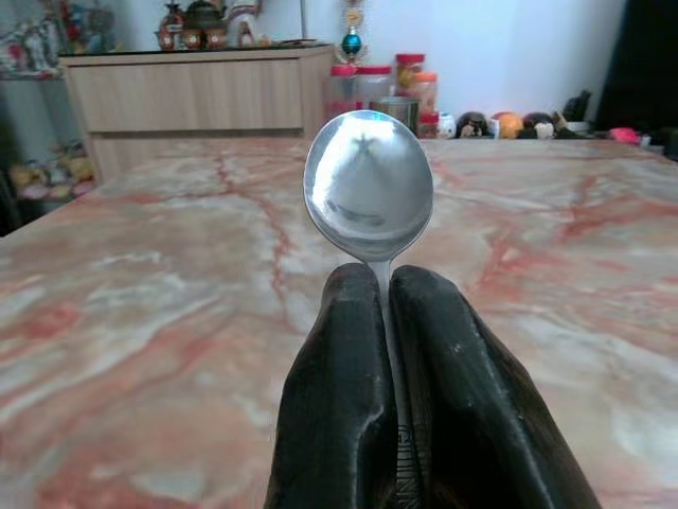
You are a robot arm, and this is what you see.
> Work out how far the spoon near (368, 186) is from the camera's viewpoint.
12.5 cm
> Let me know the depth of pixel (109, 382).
25.0 cm
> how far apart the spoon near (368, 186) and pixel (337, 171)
1.0 cm
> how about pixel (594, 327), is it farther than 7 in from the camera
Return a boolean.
true
